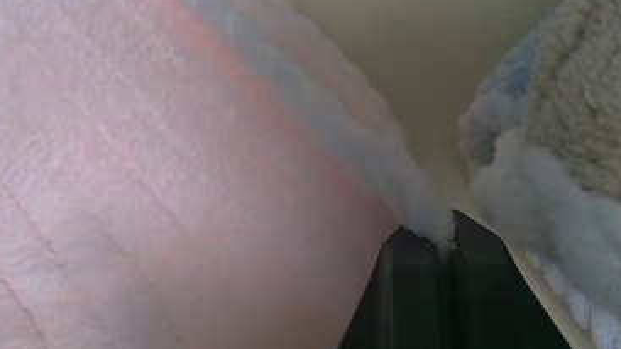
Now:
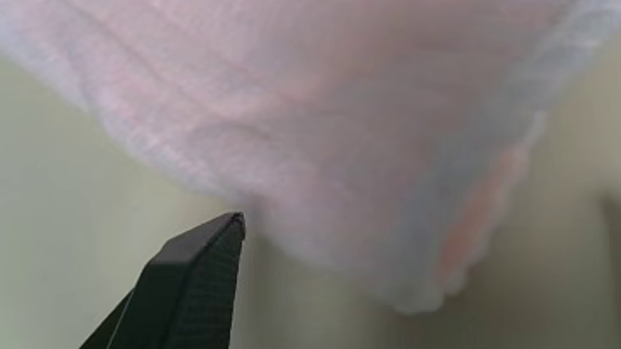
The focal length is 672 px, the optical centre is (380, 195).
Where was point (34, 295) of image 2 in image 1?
out of view
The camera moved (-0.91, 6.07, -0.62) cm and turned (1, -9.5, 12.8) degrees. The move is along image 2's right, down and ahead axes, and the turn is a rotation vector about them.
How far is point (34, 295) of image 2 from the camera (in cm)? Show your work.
Match in image 1: out of view, so can't triangulate
Depth by eye ≈ 17.1 cm
